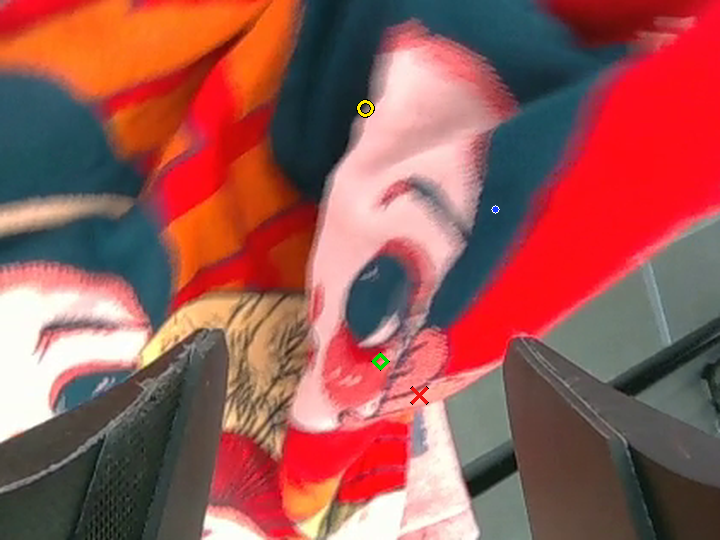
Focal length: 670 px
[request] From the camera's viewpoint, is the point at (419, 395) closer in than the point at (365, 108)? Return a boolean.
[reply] true
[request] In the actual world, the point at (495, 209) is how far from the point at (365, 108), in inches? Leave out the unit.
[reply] 4.5
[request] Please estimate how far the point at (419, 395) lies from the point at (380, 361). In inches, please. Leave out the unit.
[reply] 0.7
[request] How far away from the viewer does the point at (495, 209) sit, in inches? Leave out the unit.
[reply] 8.1
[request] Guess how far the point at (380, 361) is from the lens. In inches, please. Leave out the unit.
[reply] 9.3
